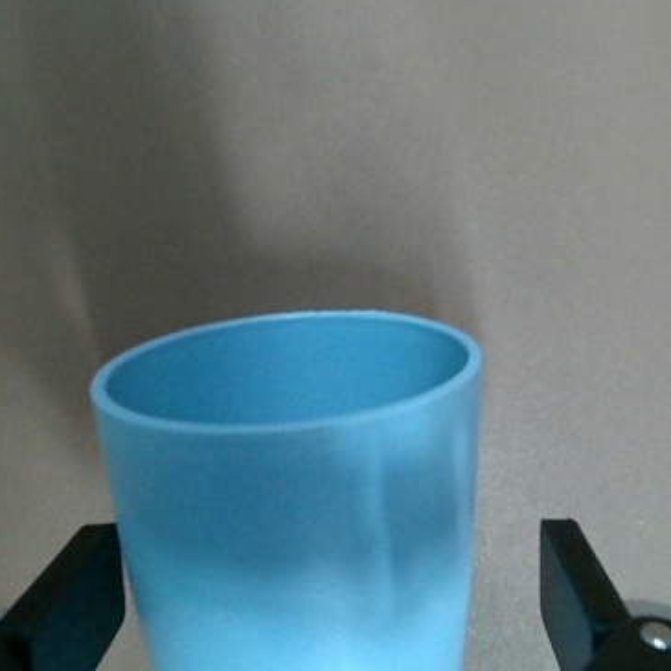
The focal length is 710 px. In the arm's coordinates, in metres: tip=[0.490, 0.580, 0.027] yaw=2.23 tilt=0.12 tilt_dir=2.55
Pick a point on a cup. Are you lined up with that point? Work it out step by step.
Cup: pixel (291, 453)
Going straight down, the gripper lands at: (332, 535)
Gap right in the picture ≈ -0.008 m
Gap up in the picture ≈ 0.035 m
Picture right, in the arm's axes = (cos(yaw), sin(yaw)) = (cos(2.23), sin(2.23)) = (-0.612, 0.790)
Picture up, in the arm's axes = (-sin(yaw), cos(yaw)) = (-0.790, -0.612)
Move = gap right × picture right + gap up × picture up = -0.008 × (-0.612, 0.790) + 0.035 × (-0.790, -0.612) = (-0.023, -0.028) m
Goal = tip + move = (0.490, 0.580) + (-0.023, -0.028) = (0.467, 0.552) m
Distance to move = √((-0.023)² + (-0.028)²) = 0.036 m
Lined up (within 0.02 m)? 0.036 ≥ 0.02, so no
